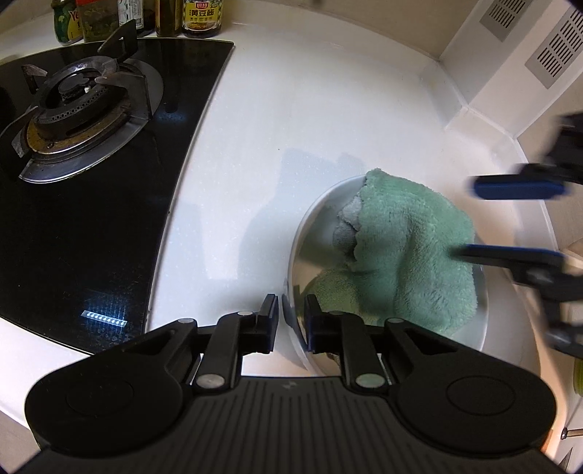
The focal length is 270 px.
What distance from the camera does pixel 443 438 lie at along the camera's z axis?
3.7 centimetres

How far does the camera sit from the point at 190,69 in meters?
0.269

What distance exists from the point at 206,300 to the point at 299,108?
0.231m

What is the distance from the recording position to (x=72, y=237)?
0.166 meters

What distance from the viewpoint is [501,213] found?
327 mm

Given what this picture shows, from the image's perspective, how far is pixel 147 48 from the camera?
271mm

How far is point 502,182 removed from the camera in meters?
0.104

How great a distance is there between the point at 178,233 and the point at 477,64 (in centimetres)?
47.5

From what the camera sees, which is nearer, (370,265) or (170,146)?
(370,265)

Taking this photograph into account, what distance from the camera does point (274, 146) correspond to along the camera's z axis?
25.5 cm

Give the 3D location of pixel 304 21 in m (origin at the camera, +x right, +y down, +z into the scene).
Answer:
(0.020, -0.360, 0.345)

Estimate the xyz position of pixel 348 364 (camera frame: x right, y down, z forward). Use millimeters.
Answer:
(15, 34, 67)

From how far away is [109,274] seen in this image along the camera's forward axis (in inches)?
6.55

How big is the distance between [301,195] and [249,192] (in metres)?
0.047

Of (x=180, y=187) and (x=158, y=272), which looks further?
(x=180, y=187)

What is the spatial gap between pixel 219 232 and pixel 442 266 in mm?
159

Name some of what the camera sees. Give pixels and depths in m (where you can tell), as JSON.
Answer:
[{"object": "green cloth", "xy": [411, 251], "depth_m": 0.139}, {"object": "white counter", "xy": [254, 145], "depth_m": 0.250}, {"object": "black glass gas hob", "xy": [91, 218]}, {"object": "stove", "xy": [91, 145], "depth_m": 0.190}, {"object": "bowl", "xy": [302, 233]}, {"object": "steel-ringed burner", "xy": [78, 109], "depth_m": 0.169}]

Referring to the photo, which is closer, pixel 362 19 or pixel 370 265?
pixel 370 265
